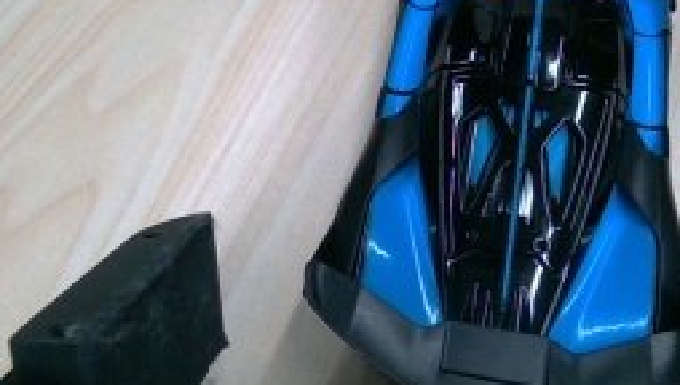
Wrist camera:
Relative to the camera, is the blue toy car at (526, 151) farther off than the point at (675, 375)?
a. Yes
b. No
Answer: a. Yes
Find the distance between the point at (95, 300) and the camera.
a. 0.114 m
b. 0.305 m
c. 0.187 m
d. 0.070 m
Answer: d. 0.070 m
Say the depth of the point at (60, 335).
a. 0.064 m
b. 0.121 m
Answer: a. 0.064 m
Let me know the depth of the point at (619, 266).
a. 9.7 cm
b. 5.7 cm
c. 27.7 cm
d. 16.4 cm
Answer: a. 9.7 cm
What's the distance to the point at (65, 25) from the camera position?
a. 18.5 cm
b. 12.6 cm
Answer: a. 18.5 cm
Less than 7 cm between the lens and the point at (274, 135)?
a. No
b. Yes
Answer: a. No
